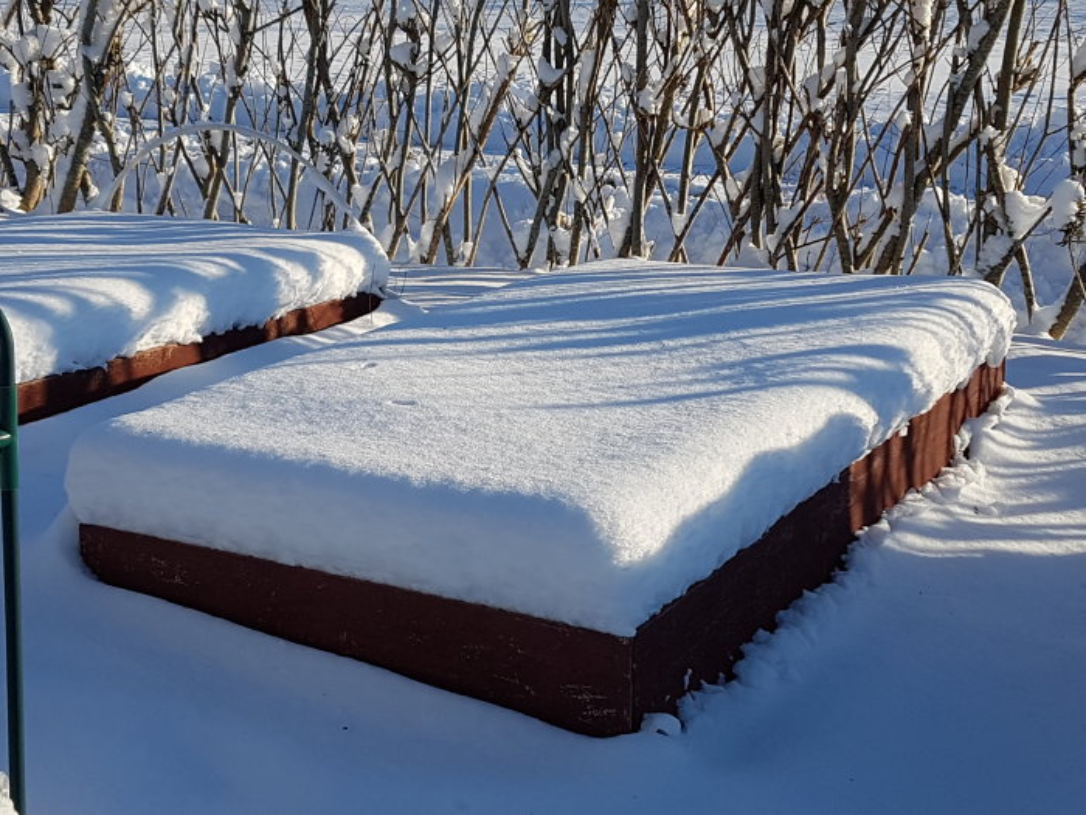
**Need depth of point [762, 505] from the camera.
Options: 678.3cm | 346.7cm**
346.7cm

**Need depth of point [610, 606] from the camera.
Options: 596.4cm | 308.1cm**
308.1cm

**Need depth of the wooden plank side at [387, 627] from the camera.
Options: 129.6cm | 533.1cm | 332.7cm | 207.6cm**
332.7cm

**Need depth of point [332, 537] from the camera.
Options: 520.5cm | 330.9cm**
330.9cm

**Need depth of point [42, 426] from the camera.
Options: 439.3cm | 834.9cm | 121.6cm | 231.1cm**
439.3cm

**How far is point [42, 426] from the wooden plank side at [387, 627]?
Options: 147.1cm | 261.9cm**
147.1cm

